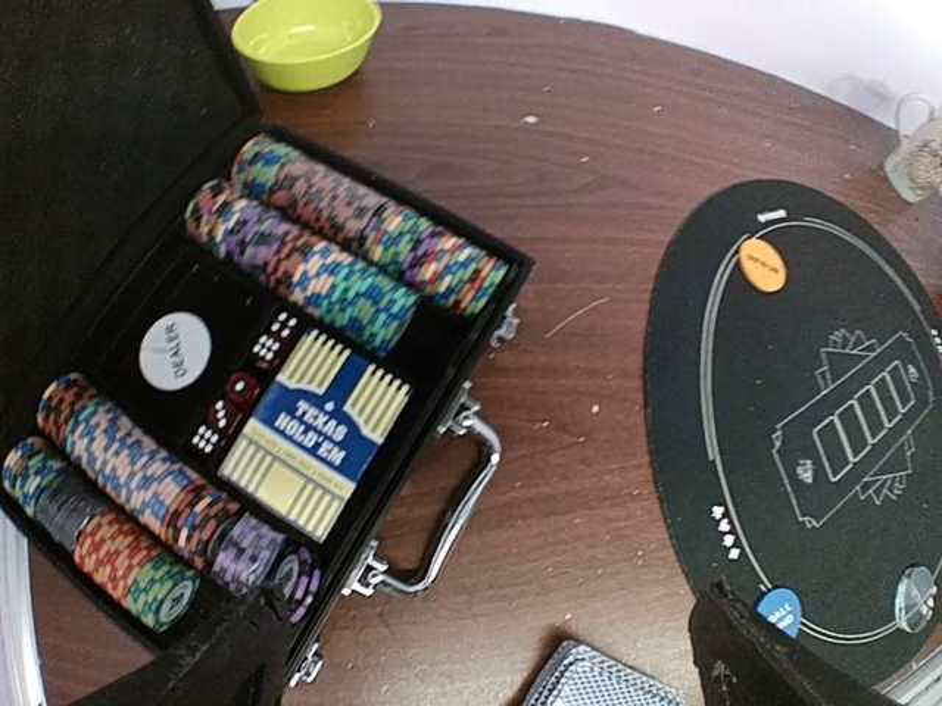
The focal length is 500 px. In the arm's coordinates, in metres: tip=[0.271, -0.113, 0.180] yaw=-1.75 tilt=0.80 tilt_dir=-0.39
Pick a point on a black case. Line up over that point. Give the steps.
Black case: at (128, 106)
Spot straight below the gripper: (430, 569)
Error right in the image ≈ -0.189 m
Error up in the image ≈ 0.222 m
Image right, in the arm's axes = (cos(yaw), sin(yaw)) = (cos(-1.75), sin(-1.75)) = (-0.178, -0.984)
Image up, in the arm's axes = (-sin(yaw), cos(yaw)) = (0.984, -0.178)
Move = error right · image right + error up · image up = -0.189 · (-0.178, -0.984) + 0.222 · (0.984, -0.178) = (0.252, 0.146) m
New position = tip + move = (0.271, -0.113) + (0.252, 0.146) = (0.523, 0.033) m
Length of the move = √(0.252² + 0.146²) = 0.291 m
Lined up already (within 0.02 m)? 0.291 ≥ 0.02, so no
